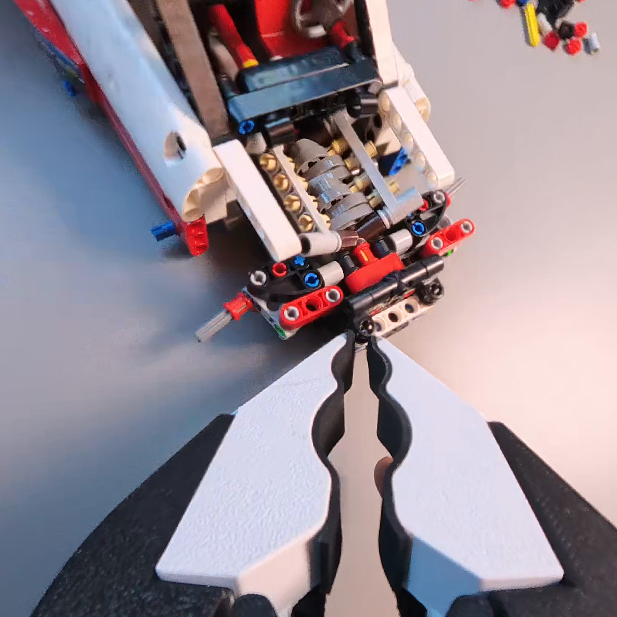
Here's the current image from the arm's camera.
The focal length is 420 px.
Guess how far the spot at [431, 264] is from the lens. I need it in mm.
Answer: 154 millimetres, roughly.
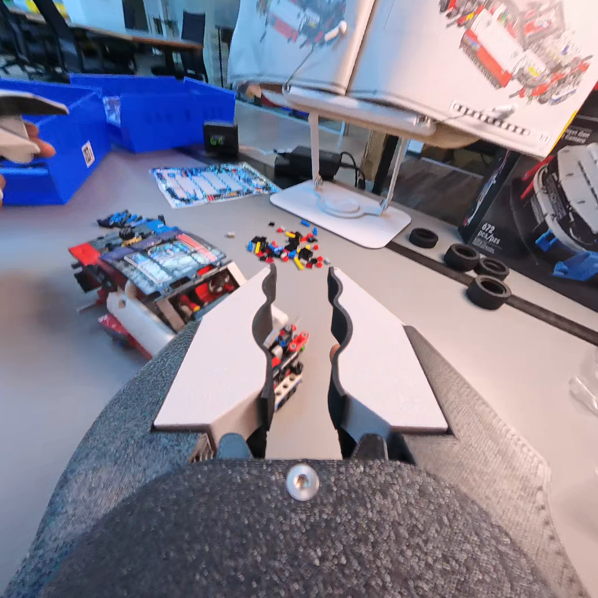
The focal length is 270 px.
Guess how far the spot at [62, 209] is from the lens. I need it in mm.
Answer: 388 millimetres, roughly.
